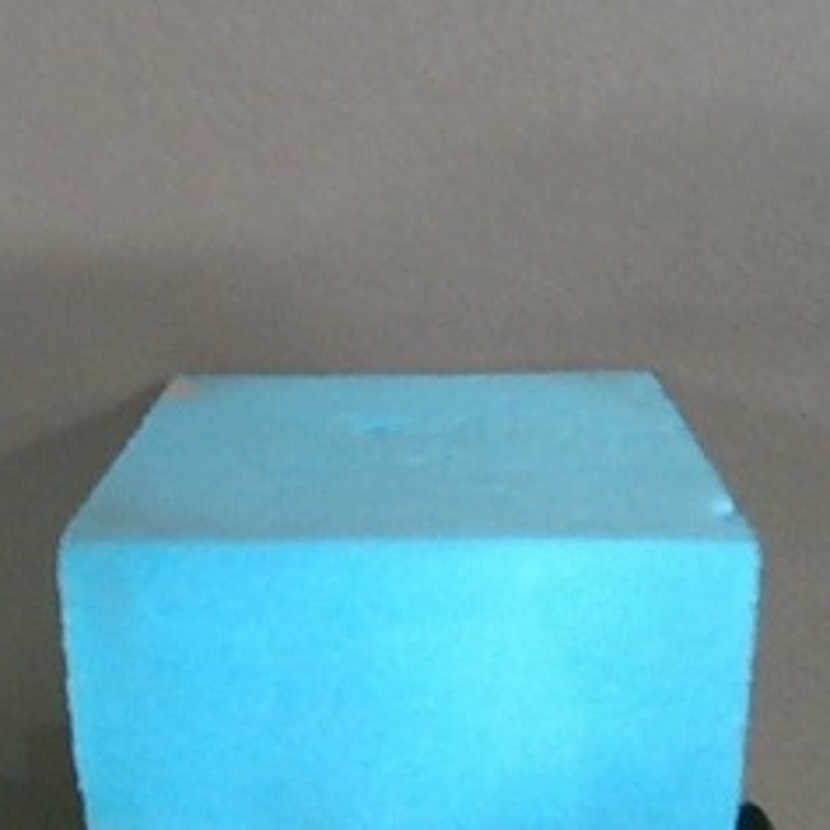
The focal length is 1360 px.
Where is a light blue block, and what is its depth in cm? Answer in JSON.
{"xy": [407, 635], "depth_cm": 12.2}
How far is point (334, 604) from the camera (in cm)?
12.1
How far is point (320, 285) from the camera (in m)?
0.169
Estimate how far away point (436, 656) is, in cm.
12.3
